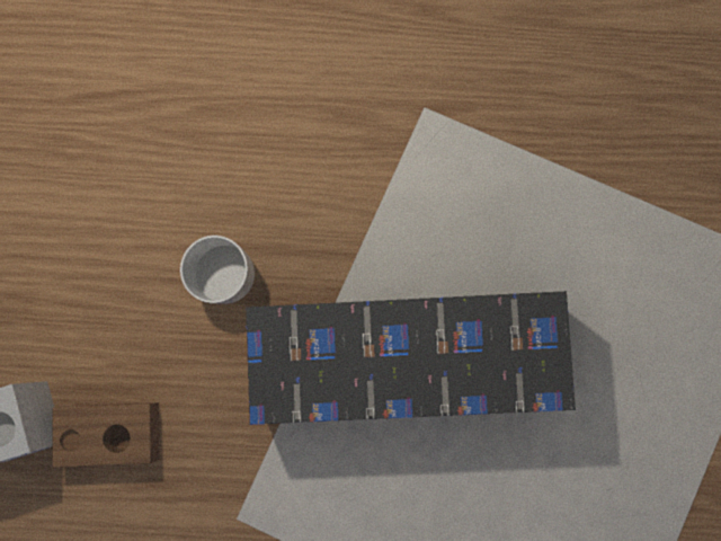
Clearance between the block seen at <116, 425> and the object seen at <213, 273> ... 9.9 cm
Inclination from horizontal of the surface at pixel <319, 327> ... 0 degrees
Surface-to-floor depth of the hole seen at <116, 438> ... 2.4 cm
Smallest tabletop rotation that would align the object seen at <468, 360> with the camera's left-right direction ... 3 degrees
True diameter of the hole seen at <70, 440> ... 1.8 cm
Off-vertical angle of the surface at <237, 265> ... 90 degrees
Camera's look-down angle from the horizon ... 84 degrees
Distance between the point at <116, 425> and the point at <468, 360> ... 31.4 cm
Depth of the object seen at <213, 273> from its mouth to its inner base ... 4.1 cm
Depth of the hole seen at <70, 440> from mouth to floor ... 0.6 cm
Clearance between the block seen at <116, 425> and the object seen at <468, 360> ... 9.3 cm
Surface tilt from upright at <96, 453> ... 90 degrees
